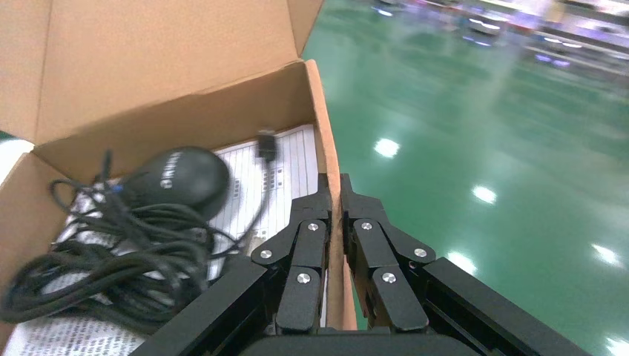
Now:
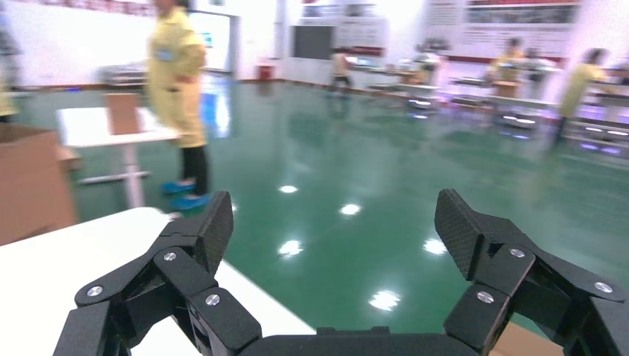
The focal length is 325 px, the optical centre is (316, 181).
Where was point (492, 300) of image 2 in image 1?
on the gripper
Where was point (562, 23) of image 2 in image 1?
out of view
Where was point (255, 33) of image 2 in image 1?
out of view
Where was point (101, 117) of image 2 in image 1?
out of view
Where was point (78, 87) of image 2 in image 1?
out of view
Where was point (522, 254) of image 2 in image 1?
on the gripper
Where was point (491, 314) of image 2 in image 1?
on the gripper
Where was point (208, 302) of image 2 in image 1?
on the gripper
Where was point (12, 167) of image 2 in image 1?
out of view
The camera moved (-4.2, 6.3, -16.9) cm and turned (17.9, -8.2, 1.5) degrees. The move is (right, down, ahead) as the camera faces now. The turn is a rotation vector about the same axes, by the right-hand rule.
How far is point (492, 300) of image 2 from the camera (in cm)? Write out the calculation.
Same point in image 1: it moves with the camera, so can't triangulate
Estimated depth ≈ 8.0 cm
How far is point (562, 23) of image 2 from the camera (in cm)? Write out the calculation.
Same point in image 1: out of view, so can't triangulate
Estimated depth ≈ 496.4 cm
